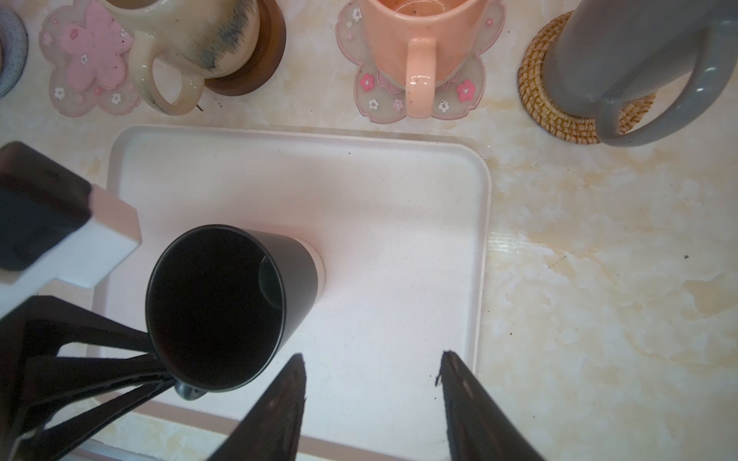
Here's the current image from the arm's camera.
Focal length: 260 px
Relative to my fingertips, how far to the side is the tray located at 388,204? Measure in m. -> 0.017 meters right.
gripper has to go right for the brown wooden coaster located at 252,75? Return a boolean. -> False
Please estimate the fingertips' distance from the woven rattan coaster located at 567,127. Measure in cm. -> 24.1 centimeters.
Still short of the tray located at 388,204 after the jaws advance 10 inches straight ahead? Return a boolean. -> False
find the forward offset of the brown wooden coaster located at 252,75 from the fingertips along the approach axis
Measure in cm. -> 22.2 centimeters.
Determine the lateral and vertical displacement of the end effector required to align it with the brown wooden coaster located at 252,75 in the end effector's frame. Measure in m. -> 0.113 meters left; 0.092 meters up.
